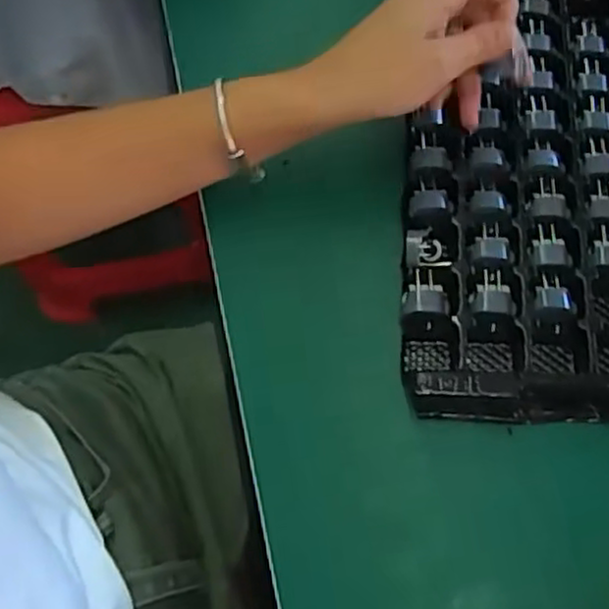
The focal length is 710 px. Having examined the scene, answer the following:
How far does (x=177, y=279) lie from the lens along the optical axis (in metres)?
1.157

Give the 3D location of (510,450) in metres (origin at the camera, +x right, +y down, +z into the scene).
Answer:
(0.120, 0.085, 0.401)

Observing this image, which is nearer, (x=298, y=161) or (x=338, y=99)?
(x=338, y=99)

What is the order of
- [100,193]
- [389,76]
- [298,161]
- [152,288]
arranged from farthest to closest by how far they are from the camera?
[152,288], [298,161], [100,193], [389,76]

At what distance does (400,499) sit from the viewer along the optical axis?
0.398m

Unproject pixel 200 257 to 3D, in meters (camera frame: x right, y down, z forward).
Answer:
(-0.157, -0.075, 1.149)

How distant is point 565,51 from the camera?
0.464 m

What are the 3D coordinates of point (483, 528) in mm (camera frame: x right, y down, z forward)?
(101, 125, 390)

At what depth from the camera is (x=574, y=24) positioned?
47.0cm

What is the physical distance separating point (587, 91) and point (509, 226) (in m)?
0.119

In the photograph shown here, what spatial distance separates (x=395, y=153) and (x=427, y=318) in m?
0.116

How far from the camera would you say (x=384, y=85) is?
386mm

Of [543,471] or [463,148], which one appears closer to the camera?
[543,471]

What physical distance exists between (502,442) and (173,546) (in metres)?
0.229

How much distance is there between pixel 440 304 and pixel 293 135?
13.0 cm

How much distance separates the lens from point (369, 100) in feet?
1.277

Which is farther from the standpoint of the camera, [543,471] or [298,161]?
[298,161]

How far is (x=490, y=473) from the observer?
1.305 feet

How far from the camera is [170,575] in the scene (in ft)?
1.523

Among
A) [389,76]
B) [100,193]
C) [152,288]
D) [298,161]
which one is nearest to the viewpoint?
[389,76]

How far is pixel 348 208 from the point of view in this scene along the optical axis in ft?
1.525

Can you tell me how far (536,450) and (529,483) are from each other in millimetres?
19
